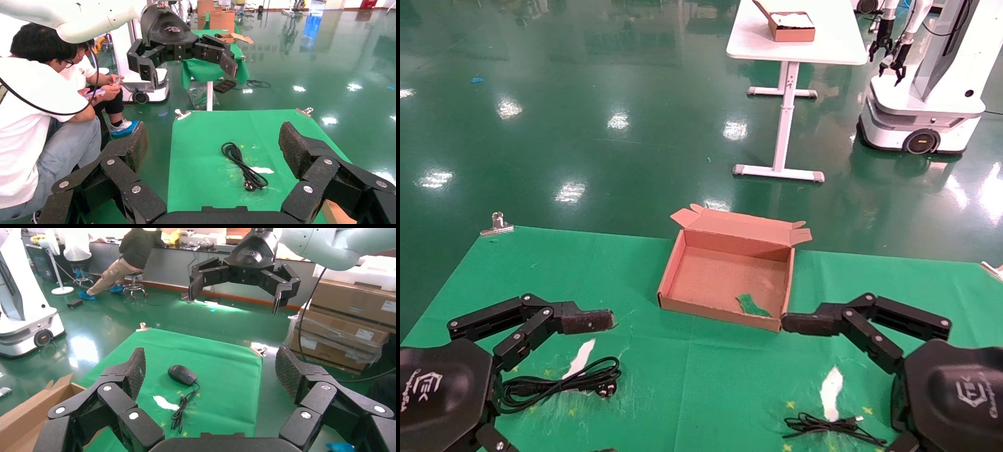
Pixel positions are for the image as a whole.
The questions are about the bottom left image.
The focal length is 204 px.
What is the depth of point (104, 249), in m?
3.496
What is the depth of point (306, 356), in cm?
197.1
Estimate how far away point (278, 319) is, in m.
2.861
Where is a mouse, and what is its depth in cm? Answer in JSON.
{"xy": [182, 374], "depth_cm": 68.3}
